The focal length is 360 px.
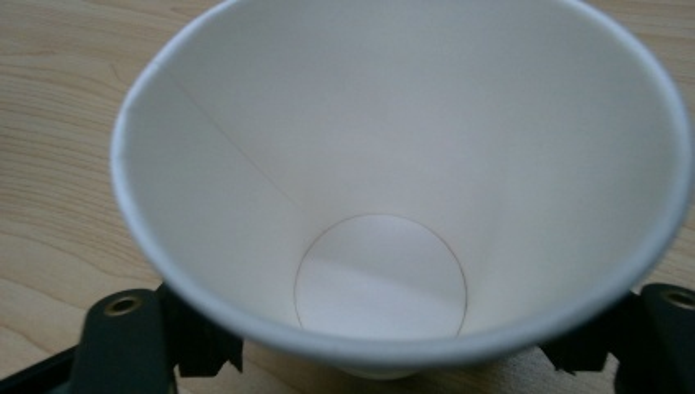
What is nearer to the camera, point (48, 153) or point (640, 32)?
point (48, 153)

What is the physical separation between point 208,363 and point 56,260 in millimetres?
98

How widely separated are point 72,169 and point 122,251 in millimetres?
56

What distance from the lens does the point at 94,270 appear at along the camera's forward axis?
4.95 inches

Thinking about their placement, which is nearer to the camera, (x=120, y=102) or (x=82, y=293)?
(x=82, y=293)

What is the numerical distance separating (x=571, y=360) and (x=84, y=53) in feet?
0.890

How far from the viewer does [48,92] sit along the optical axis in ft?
0.621

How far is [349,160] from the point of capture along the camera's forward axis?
9.8cm

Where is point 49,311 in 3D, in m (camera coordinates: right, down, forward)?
(-0.099, 0.038, 0.118)

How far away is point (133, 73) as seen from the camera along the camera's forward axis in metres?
0.194

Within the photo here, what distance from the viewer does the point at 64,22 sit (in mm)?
233

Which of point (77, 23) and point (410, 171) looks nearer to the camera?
point (410, 171)

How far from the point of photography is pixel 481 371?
99mm

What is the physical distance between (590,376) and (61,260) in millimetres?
169

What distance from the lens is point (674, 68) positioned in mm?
169

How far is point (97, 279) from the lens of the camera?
123 mm

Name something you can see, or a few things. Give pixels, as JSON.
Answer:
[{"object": "cup wall", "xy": [246, 164]}]

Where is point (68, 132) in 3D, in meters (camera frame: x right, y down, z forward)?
(-0.134, -0.031, 0.170)
